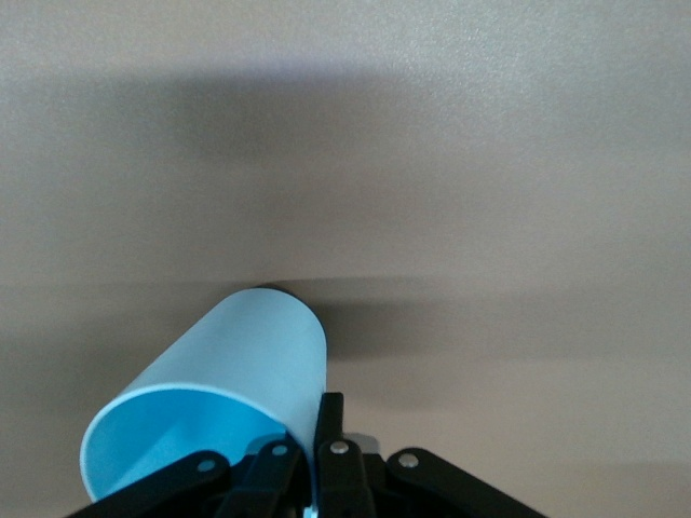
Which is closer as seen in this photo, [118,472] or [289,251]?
[118,472]

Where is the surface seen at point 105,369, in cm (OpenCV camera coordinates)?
(-12.5, 5.6, 21.3)

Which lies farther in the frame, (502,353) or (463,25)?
(502,353)

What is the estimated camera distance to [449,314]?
195mm

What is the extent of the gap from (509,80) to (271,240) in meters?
0.113

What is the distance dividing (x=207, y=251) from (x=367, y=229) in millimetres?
72

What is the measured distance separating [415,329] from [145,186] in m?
0.135

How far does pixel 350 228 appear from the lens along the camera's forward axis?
0.179 metres

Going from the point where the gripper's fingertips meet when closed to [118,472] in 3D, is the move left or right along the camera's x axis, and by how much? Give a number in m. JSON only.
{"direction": "left", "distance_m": 0.068}

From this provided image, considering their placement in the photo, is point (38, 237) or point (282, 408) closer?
point (282, 408)

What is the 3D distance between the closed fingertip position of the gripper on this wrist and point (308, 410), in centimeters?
2.7

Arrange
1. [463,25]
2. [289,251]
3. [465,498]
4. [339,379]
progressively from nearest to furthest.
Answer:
[465,498], [463,25], [289,251], [339,379]

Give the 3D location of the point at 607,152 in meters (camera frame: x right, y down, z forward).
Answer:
(0.102, -0.043, 0.164)

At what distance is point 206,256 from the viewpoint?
0.186 metres

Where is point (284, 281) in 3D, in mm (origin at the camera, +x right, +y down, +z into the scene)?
(-29, 9, 190)

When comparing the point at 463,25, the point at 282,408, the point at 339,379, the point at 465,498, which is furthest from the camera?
the point at 339,379

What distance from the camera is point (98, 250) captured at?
18.7 centimetres

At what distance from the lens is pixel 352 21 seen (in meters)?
0.148

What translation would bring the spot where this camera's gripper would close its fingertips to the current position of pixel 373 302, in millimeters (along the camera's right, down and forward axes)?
(22, -40, 30)

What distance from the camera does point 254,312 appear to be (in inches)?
6.50

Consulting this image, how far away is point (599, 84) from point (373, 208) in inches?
3.80

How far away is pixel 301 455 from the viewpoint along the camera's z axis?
4.66 inches

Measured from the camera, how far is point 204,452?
0.112 m

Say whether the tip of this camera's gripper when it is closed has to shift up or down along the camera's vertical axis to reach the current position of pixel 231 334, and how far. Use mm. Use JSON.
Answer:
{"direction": "up", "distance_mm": 34}

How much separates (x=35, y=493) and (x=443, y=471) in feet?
0.904

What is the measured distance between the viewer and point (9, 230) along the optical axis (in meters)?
0.183

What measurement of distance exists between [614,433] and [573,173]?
14.8cm
